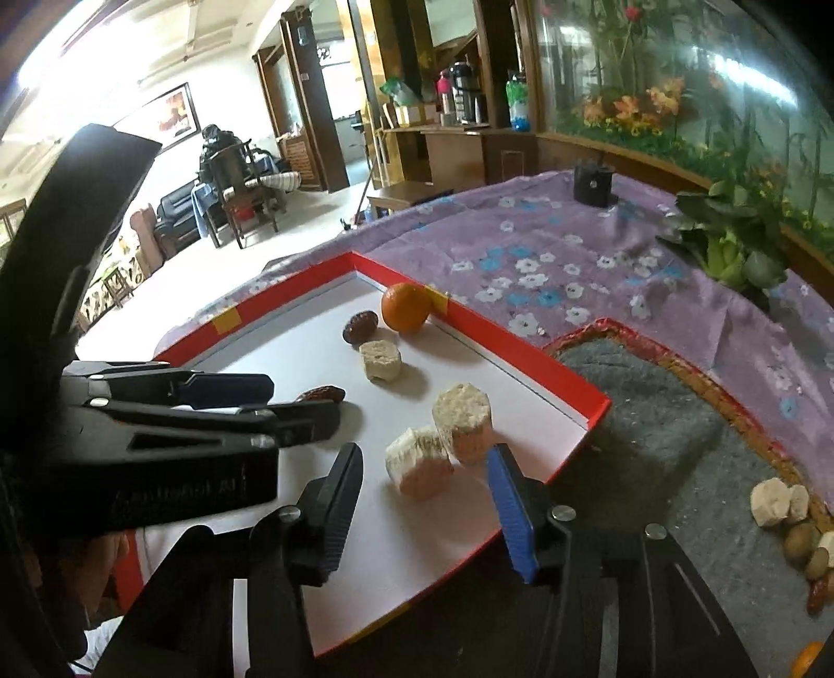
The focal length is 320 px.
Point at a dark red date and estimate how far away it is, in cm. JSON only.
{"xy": [360, 326], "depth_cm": 21.8}
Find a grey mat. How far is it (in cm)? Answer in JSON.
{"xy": [657, 417], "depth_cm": 15.1}
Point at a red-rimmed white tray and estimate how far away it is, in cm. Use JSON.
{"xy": [526, 354], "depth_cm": 17.0}
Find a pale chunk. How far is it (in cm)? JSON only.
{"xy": [419, 468], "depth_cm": 12.5}
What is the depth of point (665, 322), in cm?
20.8
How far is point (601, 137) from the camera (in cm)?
86.3
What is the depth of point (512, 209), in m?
0.372
